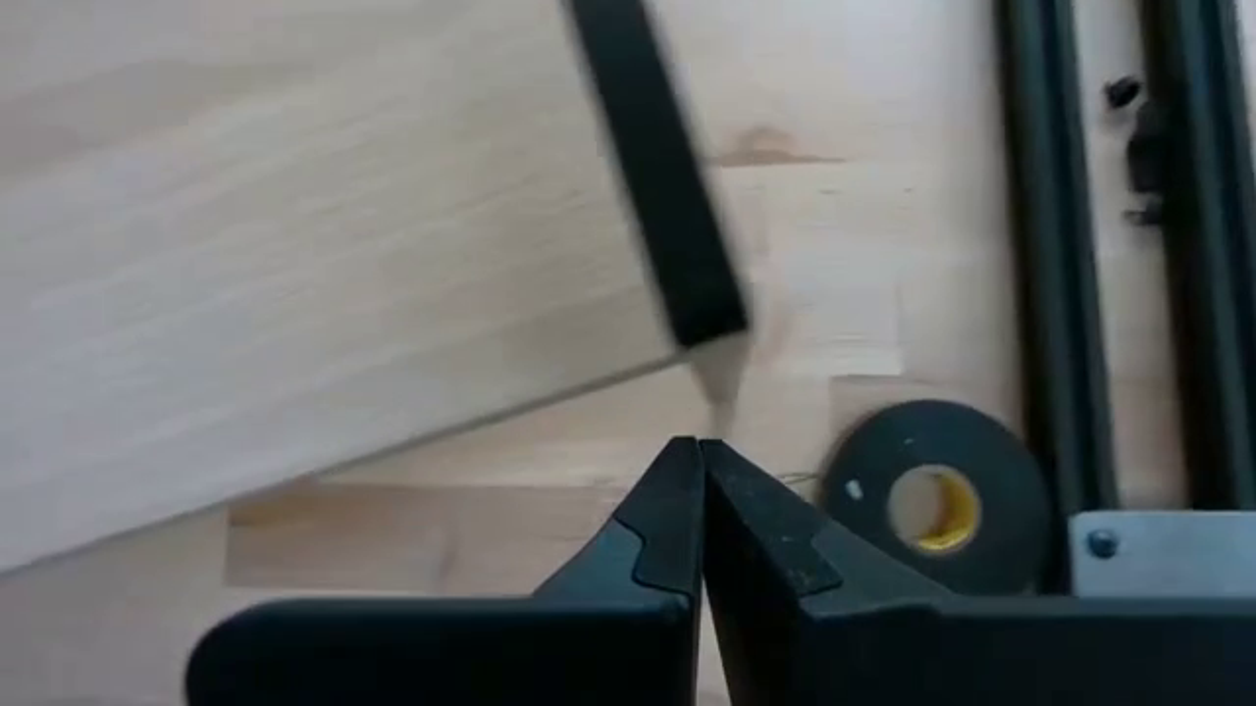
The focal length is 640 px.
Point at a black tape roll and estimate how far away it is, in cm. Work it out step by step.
Position in the image: (927, 432)
Opposite edges: (851, 435), (1047, 547)
Size in the image = sqrt((1047 - 851)**2 + (547 - 435)**2) = 226 px
True size ~ 7.6 cm
Distance from the camera = focal length * true size / size in the image = 640 * 7.6 / 226 = 21.5 cm
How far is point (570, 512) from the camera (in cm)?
25.9
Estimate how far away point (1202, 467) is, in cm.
22.6
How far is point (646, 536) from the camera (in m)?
0.070
